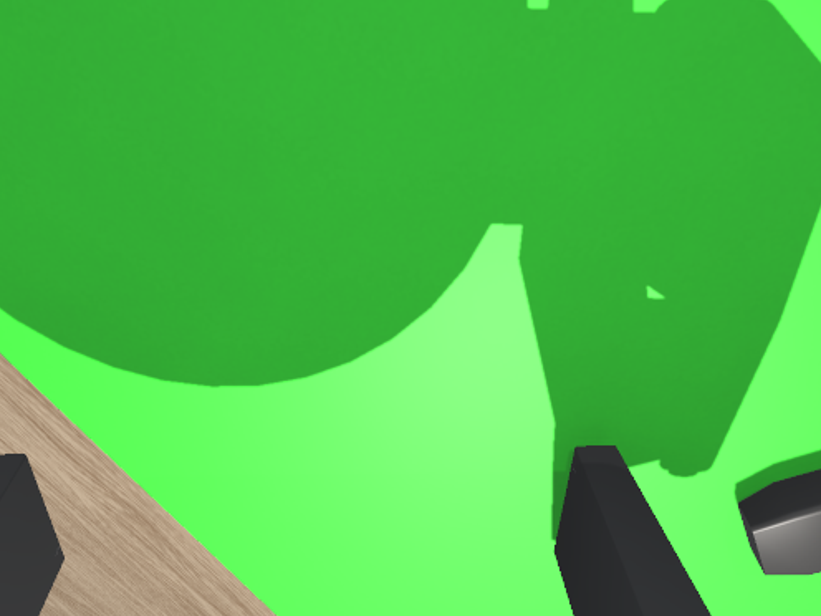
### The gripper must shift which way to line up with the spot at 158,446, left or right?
left

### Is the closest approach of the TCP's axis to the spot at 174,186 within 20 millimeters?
no

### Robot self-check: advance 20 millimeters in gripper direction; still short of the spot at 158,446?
no

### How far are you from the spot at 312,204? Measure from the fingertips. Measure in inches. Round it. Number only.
2

